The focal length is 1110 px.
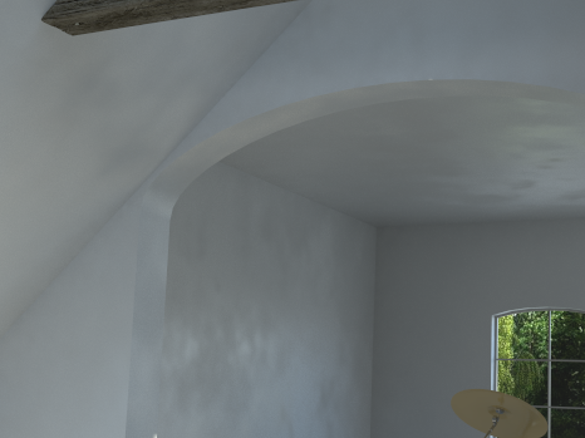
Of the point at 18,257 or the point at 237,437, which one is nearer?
the point at 18,257

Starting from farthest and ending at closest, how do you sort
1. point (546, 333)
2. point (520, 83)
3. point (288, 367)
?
point (546, 333) > point (288, 367) > point (520, 83)

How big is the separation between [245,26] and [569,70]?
1422mm

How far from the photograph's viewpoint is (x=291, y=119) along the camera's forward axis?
17.3ft

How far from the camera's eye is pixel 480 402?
23.3 ft

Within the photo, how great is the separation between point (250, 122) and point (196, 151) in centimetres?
31

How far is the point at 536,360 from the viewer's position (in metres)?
9.64

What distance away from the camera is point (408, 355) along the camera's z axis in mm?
10097

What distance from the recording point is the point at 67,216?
5209 millimetres

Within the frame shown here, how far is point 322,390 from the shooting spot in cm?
931

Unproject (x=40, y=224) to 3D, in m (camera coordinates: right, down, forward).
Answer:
(-1.17, 0.02, 5.13)

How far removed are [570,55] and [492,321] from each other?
557cm

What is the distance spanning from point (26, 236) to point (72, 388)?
0.80 metres

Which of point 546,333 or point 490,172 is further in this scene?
point 546,333

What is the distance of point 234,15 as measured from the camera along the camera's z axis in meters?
4.86

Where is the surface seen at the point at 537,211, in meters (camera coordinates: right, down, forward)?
(2.04, -0.06, 9.36)

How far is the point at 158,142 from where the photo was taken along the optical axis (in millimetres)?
5216

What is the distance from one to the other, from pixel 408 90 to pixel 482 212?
4.71 m

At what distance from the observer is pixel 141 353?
533 centimetres

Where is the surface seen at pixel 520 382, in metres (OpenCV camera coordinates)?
(1.97, 1.41, 9.69)

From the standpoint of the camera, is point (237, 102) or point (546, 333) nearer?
point (237, 102)

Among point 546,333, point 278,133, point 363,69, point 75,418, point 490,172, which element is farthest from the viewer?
point 546,333

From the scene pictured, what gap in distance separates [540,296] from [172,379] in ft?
12.2
